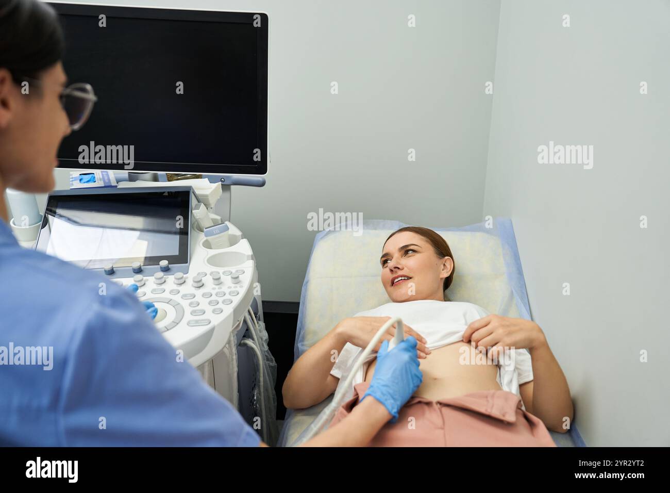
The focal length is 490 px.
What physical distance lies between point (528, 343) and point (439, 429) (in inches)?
13.4

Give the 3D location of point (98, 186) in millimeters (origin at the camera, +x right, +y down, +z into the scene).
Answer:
(-686, -173, 1416)

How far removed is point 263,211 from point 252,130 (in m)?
0.80

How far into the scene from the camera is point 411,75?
1.85m

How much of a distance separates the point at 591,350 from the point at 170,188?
1175 millimetres

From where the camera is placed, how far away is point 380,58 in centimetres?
183

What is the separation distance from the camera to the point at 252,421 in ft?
4.65

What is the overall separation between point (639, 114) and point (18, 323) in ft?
3.60

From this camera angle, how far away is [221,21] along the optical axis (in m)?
1.22

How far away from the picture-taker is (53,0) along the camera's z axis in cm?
132

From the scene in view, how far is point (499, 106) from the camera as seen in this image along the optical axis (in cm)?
180

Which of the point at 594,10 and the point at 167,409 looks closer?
the point at 167,409

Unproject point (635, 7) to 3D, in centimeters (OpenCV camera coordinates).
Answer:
(60, -48, 98)

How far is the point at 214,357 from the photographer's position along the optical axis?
3.62 feet

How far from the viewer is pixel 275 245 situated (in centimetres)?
214

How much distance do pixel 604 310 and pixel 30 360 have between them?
3.57 ft

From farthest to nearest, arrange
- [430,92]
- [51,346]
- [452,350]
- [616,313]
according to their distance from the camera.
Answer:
1. [430,92]
2. [452,350]
3. [616,313]
4. [51,346]

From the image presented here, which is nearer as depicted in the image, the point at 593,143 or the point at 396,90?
the point at 593,143

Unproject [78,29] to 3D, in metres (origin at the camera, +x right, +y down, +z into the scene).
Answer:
(-0.65, -0.55, 1.24)

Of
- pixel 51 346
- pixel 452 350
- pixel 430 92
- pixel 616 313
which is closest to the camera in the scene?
pixel 51 346

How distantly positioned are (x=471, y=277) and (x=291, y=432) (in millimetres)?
778

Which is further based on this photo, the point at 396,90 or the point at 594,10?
the point at 396,90

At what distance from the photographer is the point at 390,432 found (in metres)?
1.01
